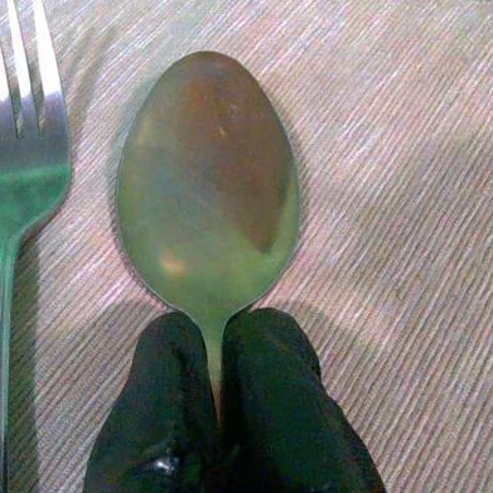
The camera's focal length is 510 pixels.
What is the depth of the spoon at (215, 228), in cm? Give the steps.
Actual span ≈ 4.1 cm
Edges: (117, 180), (286, 263)
Span in pixels = √((286 − 117)² + (263 − 180)²) = 188 px
Depth = focal length × actual span ÷ span in pixels = 510 × 4.1 ÷ 188 = 11.1 cm
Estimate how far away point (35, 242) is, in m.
0.118
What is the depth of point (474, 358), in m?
0.101
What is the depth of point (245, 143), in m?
0.115
